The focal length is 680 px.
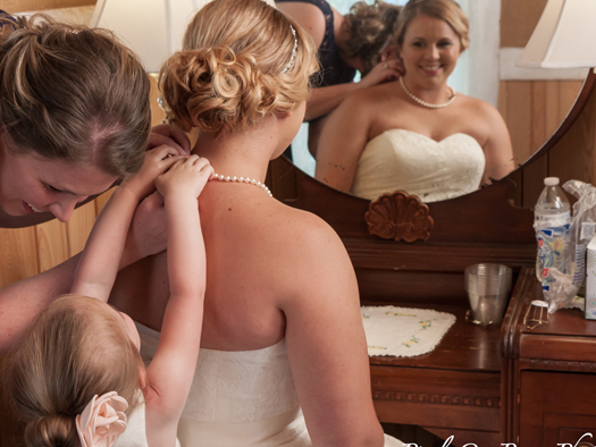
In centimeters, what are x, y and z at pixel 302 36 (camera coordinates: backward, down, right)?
(-104, -28, 1)

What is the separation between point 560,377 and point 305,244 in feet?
2.43

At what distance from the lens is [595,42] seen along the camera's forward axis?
138cm

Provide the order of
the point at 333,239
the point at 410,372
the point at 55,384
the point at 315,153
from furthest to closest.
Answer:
the point at 315,153 > the point at 410,372 > the point at 333,239 > the point at 55,384

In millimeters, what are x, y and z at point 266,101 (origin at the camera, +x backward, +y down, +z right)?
(-978, -175, -46)

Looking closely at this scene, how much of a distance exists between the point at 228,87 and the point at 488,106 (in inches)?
41.0

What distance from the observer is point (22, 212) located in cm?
96

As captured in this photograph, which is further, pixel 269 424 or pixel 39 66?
pixel 269 424

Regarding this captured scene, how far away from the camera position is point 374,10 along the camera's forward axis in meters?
1.83

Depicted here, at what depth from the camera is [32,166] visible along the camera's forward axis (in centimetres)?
85

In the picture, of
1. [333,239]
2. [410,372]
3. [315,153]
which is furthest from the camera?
[315,153]

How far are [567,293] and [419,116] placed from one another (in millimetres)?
595

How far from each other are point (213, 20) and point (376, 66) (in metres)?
0.93

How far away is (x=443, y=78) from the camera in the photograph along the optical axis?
1.80 m

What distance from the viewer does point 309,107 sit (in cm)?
192

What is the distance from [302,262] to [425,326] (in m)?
0.95

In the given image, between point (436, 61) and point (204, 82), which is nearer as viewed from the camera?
point (204, 82)

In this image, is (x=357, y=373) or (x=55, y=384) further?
(x=357, y=373)

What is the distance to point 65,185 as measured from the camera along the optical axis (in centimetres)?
87

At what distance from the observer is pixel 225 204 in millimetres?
985

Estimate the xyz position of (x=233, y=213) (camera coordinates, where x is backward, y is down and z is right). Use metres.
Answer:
(-0.97, -0.01, -0.09)

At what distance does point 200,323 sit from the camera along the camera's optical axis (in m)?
0.92

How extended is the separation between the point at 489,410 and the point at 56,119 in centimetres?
115
